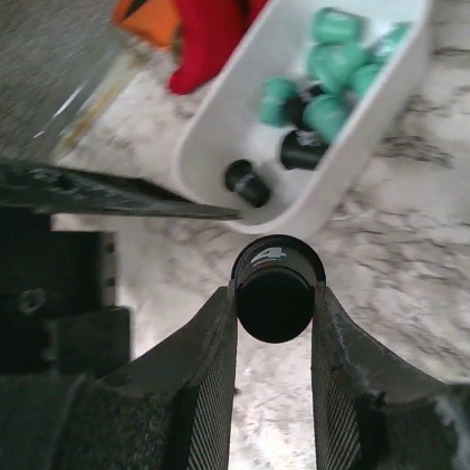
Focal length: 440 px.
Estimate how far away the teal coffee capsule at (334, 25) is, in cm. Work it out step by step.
Actual span ≈ 5.0 cm
Endpoints: (312, 25), (364, 25)
Span in the image = 364 - 312 = 52 px
Depth = focal length * actual span / span in the image = 440 * 5.0 / 52 = 42.3 cm
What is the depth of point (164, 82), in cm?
57.4
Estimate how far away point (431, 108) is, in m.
0.364
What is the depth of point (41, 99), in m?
0.681
